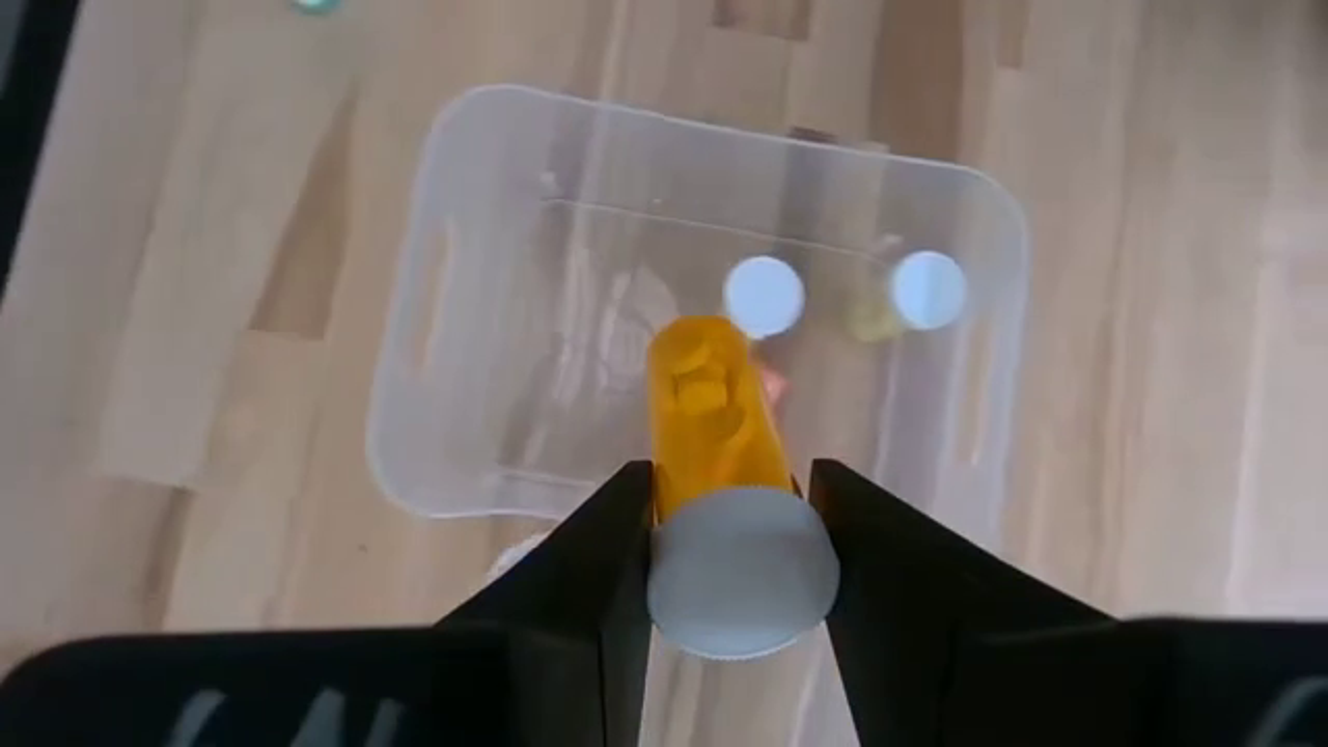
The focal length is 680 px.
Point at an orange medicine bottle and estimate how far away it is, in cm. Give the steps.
Position in the image: (714, 416)
Edge pixels: (650, 425), (767, 396)
Size in pixels = sqrt((767 - 650)^2 + (425 - 396)^2) = 121 px
Real size ≈ 2.0 cm
Depth = focal length * real size / size in pixels = 680 * 2.0 / 121 = 11.2 cm
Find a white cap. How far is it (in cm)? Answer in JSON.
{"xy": [743, 571], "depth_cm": 8.8}
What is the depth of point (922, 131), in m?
0.297
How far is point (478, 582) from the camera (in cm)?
27.3
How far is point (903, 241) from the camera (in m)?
0.292
